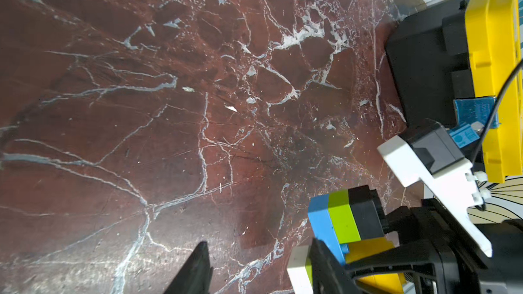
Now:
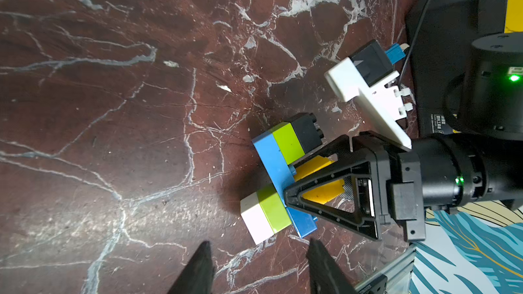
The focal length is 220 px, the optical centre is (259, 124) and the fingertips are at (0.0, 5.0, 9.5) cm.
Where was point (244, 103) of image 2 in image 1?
[248, 121]
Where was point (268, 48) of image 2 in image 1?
[266, 74]
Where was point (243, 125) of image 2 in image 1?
[248, 140]
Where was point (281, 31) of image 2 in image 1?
[277, 61]
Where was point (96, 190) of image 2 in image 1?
[127, 195]
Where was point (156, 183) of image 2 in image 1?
[175, 190]
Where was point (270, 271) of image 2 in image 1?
[280, 285]
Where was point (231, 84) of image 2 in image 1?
[236, 105]
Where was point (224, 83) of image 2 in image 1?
[231, 104]
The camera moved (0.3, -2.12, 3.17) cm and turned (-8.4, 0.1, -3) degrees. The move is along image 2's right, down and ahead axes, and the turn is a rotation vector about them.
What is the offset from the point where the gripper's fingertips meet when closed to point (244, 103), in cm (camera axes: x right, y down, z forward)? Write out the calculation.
In image 1: (248, 121)
Lens distortion: small, but non-square pixels can throw off triangulation
Estimated depth ~ 21.7 cm
Right of the camera = (x - centre x) * depth / focal length = (244 - 259) * 21.7 / 220 = -1.5 cm
Down from the camera = (y - centre y) * depth / focal length = (103 - 124) * 21.7 / 220 = -2.1 cm
Offset = (right, down, depth) - fingertips = (-1.5, -2.1, 21.7) - (0.0, 5.0, 9.5) = (-1.5, -7.1, 12.2) cm
If I closed now, would that point be between the fingertips? no
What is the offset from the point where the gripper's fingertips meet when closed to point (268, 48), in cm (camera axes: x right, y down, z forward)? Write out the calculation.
In image 1: (266, 74)
Lens distortion: small
With the camera's turn undone = (266, 74) rotated by (8.4, -0.1, 3) degrees = (270, 39)
Disparity in y = 39 - 48 = -9 px, too small to triangulate
Estimated depth ~ 22.7 cm
Right of the camera ~ 0.9 cm
Down from the camera ~ -7.4 cm
Offset = (right, down, depth) - fingertips = (0.9, -7.4, 22.7) - (0.0, 5.0, 9.5) = (0.9, -12.4, 13.2) cm
If I closed now, would that point be between the fingertips? no
